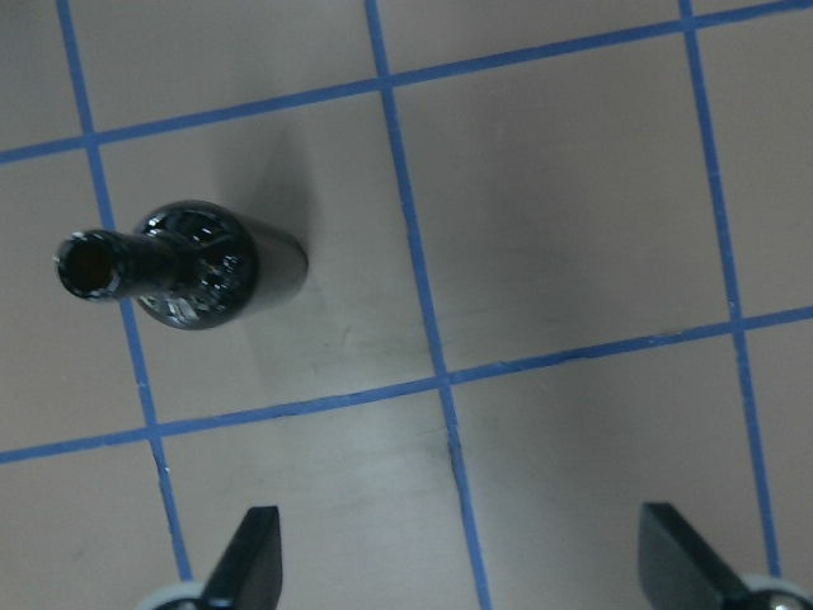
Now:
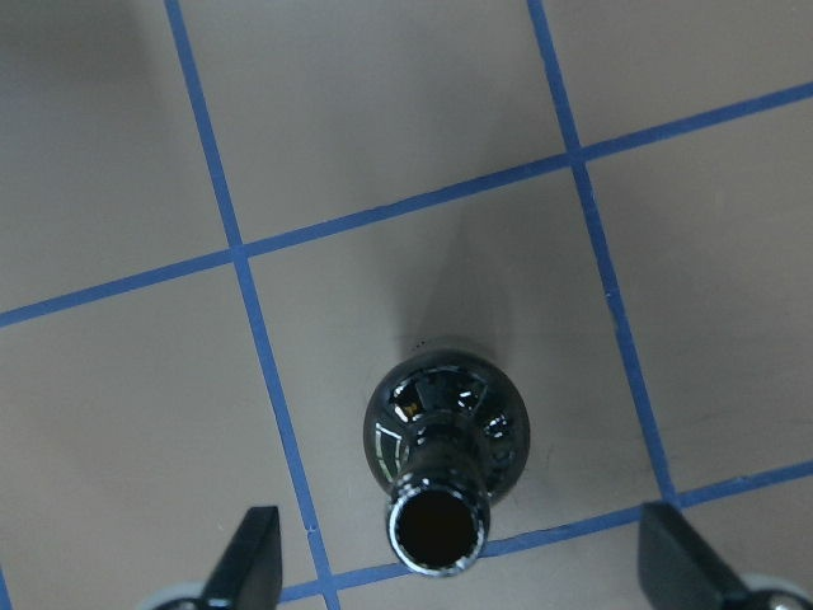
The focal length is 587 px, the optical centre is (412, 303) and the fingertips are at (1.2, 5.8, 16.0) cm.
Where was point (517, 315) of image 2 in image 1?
[326, 212]
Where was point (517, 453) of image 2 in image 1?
[243, 283]
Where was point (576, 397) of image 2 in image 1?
[371, 286]
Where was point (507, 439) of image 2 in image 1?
[234, 272]
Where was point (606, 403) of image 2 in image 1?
[395, 293]
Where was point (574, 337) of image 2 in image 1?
[373, 235]
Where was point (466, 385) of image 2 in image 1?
[212, 228]
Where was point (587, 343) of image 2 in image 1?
[383, 241]
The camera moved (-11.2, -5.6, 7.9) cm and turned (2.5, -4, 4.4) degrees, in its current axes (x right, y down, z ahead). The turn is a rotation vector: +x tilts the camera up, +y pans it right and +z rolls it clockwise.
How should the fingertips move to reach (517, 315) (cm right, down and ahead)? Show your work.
In image 1: (326, 212)
Lens distortion: small
Corrected for the turn = (326, 212) rotated by (-2.5, 4, -4.4) degrees = (362, 244)
Shift in x = 362 - 517 = -155 px
Pixels from centre = 362 - 412 = -50 px
Depth = (focal length * move right - pixels from centre * move ahead) / shift = (587 * (-11.2) - (-50) * 7.9) / (-155) = (-6574.4 - (-395)) / (-155) = -6179.4 / (-155) = 39.9 cm
Right of the camera = (x - centre x) * depth / focal length = (517 - 412) * 39.9 / 587 = 7.1 cm
Down from the camera = (y - centre y) * depth / focal length = (315 - 303) * 39.9 / 587 = 0.8 cm
Offset = (right, down, depth) - fingertips = (7.1, 0.8, 39.9) - (1.2, 5.8, 16.0) = (5.9, -5.0, 23.9) cm
Between the fingers? no
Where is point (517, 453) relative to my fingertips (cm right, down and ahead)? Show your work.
In image 1: (243, 283)
Lens distortion: small
Corrected for the turn = (243, 283) rotated by (-2.5, 4, -4.4) degrees = (287, 320)
Shift in x = 287 - 517 = -230 px
Pixels from centre = 287 - 412 = -125 px
Depth = (focal length * move right - pixels from centre * move ahead) / shift = (587 * (-11.2) - (-125) * 7.9) / (-230) = (-6574.4 - (-987.5)) / (-230) = -5586.9 / (-230) = 24.3 cm
Right of the camera = (x - centre x) * depth / focal length = (517 - 412) * 24.3 / 587 = 4.3 cm
Down from the camera = (y - centre y) * depth / focal length = (453 - 303) * 24.3 / 587 = 6.2 cm
Offset = (right, down, depth) - fingertips = (4.3, 6.2, 24.3) - (1.2, 5.8, 16.0) = (3.1, 0.4, 8.3) cm
Between the fingers? no
